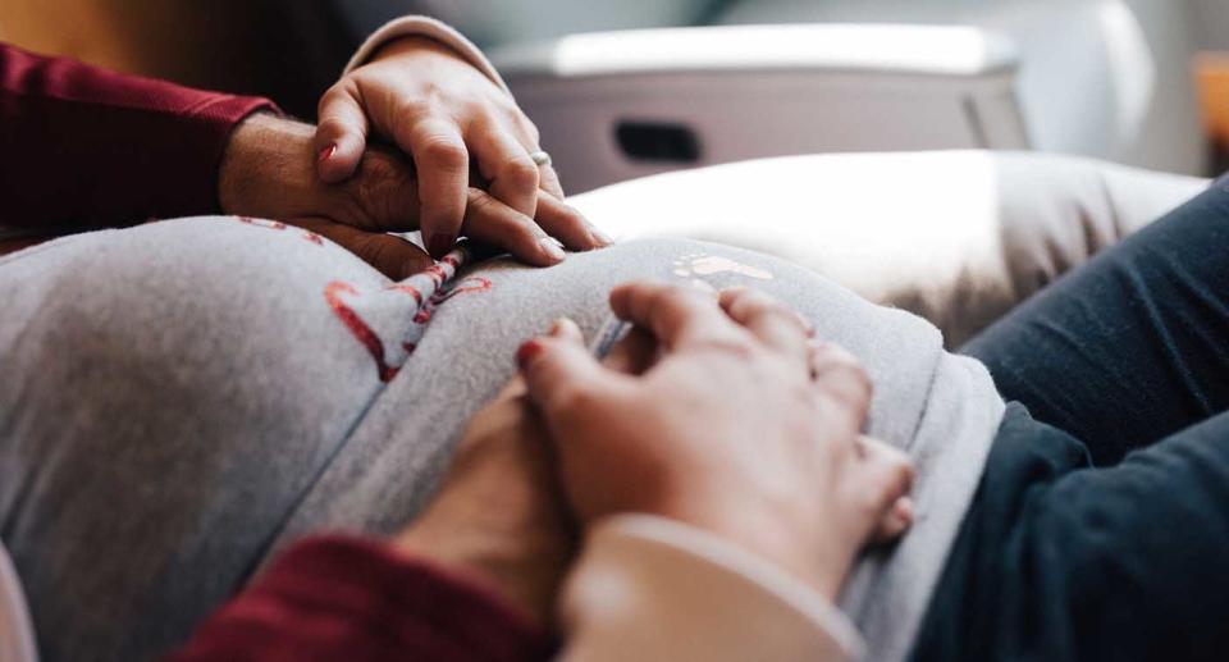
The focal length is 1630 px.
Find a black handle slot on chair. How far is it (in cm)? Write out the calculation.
Position in the image: (658, 142)
Edges: (615, 135), (699, 147)
Apparent size = √((699 − 615)² + (147 − 135)²) = 85 px
Real size ≈ 7.5 cm
Depth = focal length × real size / apparent size = 1630 × 7.5 / 85 = 143.8 cm
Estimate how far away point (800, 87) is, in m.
1.295
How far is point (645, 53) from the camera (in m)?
1.329
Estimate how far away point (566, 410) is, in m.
0.694
